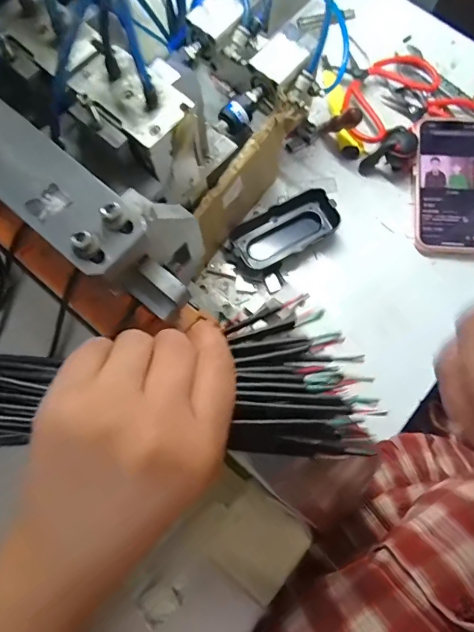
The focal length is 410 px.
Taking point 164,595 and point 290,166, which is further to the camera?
point 290,166

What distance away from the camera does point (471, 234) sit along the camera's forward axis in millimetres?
413

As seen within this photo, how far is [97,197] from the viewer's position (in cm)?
21.3

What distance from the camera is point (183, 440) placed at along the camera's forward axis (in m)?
0.15

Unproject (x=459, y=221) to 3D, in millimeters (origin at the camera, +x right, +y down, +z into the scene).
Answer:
(230, -98, 416)

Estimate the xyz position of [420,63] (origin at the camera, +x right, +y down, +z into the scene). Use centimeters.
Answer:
(21.1, -29.1, 46.4)

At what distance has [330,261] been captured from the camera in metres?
0.42

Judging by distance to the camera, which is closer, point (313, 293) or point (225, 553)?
point (225, 553)

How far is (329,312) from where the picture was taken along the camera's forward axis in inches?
16.16

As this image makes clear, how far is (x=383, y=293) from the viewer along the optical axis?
412 mm

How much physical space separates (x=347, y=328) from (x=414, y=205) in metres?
0.15

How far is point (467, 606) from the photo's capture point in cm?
19.1

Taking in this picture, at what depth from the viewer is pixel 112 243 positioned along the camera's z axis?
205 millimetres

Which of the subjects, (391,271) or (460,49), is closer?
(391,271)

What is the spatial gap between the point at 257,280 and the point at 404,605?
0.941 ft

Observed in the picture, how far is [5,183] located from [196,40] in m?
0.27

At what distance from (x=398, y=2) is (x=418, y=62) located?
0.11 m

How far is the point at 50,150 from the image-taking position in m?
0.22

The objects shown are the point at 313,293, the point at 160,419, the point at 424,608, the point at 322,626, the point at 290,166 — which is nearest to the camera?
the point at 160,419

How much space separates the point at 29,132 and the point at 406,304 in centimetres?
34.8

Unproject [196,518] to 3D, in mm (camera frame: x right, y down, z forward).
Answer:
(-24, 120, 246)

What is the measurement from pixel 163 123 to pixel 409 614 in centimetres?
29.6

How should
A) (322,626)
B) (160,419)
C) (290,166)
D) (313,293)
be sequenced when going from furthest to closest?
(290,166)
(313,293)
(322,626)
(160,419)
